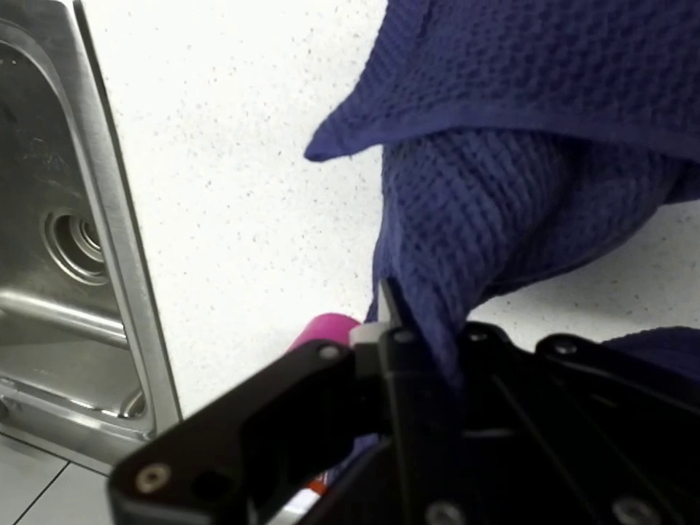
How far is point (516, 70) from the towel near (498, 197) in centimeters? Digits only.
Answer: 2.9
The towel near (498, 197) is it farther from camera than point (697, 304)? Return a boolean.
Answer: false
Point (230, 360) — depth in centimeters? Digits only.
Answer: 45.6
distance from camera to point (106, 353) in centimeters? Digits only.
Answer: 64.6
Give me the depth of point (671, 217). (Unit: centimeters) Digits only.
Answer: 27.9
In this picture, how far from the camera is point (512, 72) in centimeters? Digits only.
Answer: 12.6
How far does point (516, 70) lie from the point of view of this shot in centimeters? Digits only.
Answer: 12.6
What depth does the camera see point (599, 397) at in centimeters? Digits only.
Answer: 11.5
